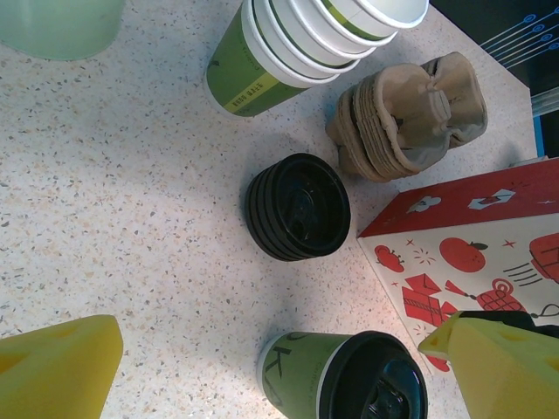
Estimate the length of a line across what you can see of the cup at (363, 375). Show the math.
True span ~ 13.2 cm
Edge pixels: (257, 375), (422, 375)
Apparent span = 422 - 257 = 165 px
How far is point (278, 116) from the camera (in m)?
0.354
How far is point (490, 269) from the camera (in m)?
0.295
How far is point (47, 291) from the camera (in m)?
0.222
